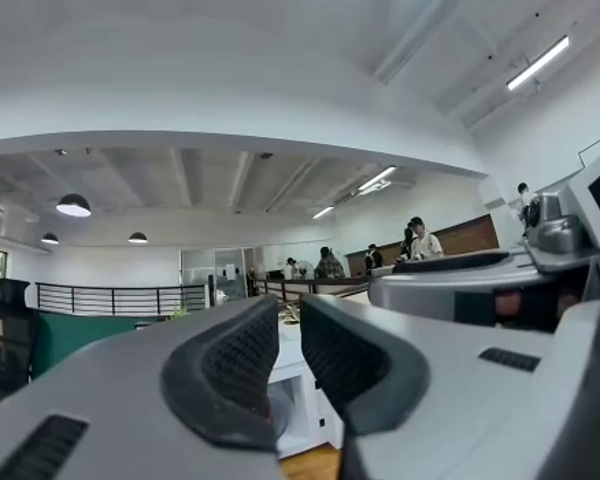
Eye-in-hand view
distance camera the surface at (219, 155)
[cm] 383.7 cm
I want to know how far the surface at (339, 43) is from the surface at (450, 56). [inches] 72.5 in
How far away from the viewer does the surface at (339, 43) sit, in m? 1.821 m
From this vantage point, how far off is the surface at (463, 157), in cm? 285.3 cm
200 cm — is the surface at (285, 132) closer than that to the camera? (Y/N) Y
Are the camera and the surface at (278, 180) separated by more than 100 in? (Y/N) Y
